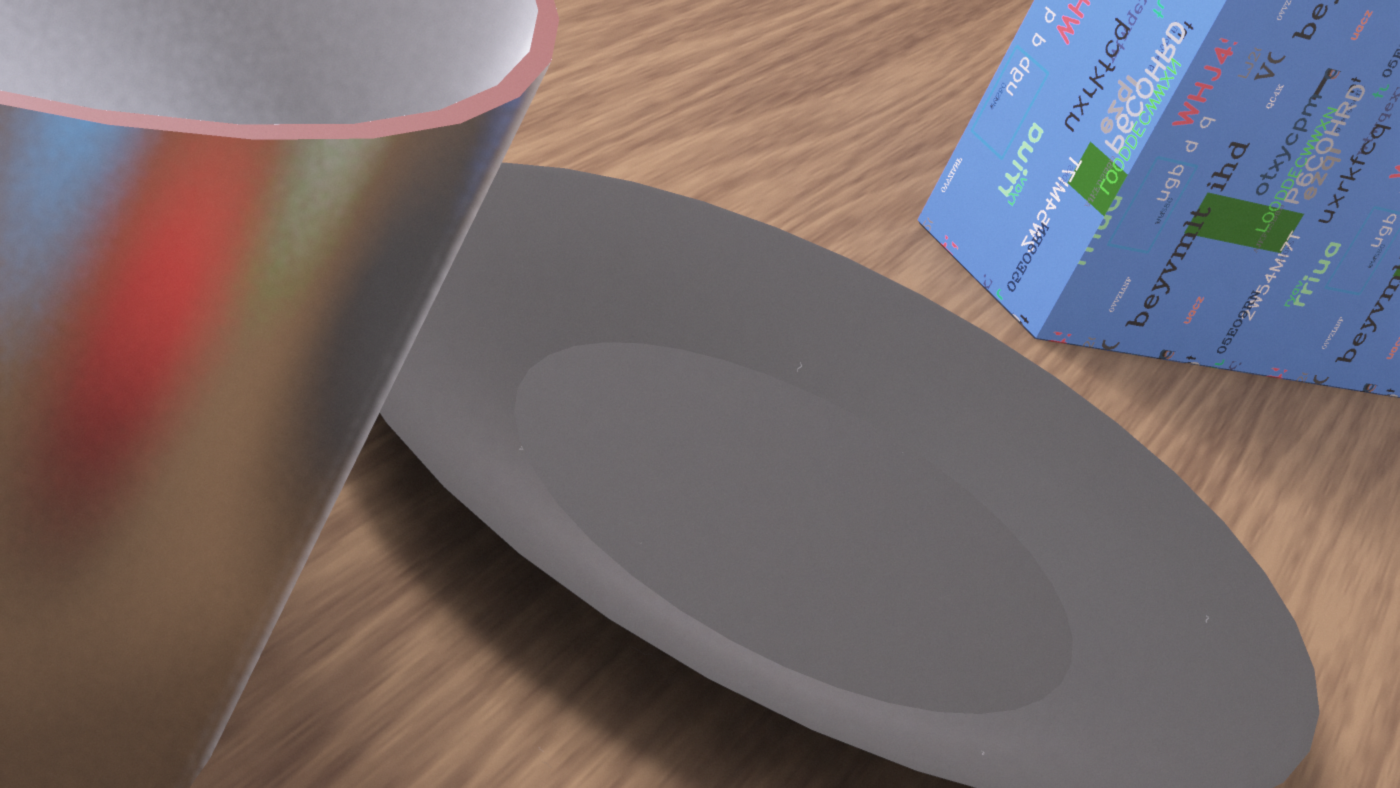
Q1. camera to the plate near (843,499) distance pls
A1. Looks like 21 in.

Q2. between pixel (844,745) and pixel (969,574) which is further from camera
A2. My answer is pixel (969,574).

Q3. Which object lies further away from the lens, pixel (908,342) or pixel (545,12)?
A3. Looks like pixel (908,342).

